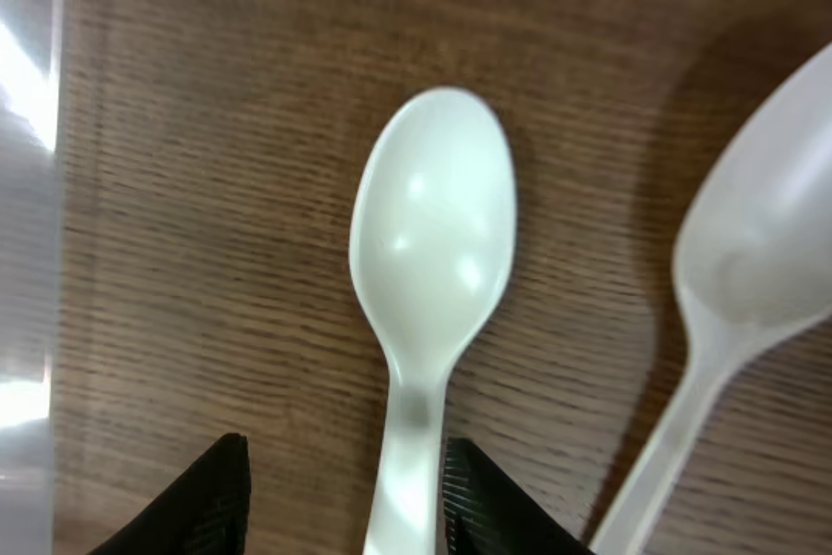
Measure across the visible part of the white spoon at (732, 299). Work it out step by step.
Physical span ≈ 2.8 cm
Edges: (675, 283), (815, 323)
Span in the image = √((815 - 675)² + (323 - 283)²) = 146 px
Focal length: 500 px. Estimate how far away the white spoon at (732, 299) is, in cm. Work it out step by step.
Depth = focal length · physical span / span in the image = 500 · 2.8 / 146 = 9.6 cm
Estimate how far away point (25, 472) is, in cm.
13.4
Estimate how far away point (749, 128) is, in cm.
8.7
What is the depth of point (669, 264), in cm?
10.6
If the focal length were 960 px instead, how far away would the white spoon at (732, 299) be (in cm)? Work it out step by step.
Depth = focal length · physical span / span in the image = 960 · 2.8 / 146 = 18.4 cm
